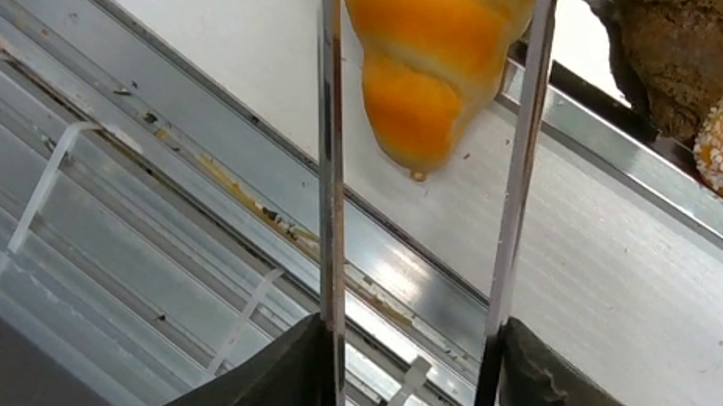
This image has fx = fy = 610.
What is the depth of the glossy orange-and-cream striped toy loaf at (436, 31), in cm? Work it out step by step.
Physical span ~ 5.0 cm
Edges: (355, 31), (524, 31)
Apparent span = 524 - 355 = 169 px
Distance = focal length * physical span / apparent span = 610 * 5.0 / 169 = 18.0 cm
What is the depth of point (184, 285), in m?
0.251
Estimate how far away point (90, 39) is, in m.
0.242
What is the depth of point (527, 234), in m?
0.222
